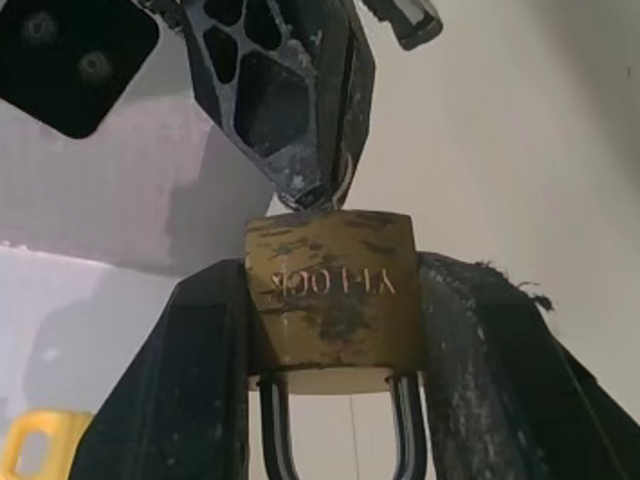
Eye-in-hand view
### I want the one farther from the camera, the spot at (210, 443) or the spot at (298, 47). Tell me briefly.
It's the spot at (298, 47).

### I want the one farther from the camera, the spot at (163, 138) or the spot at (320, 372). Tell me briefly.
It's the spot at (163, 138).

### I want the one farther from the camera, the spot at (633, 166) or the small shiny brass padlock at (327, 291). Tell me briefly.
It's the spot at (633, 166).

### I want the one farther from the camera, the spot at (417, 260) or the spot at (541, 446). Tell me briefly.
It's the spot at (417, 260).

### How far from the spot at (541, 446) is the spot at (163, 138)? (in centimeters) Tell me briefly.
I get 70cm.

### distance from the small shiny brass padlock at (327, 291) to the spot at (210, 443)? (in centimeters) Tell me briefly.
Roughly 3cm in a straight line.

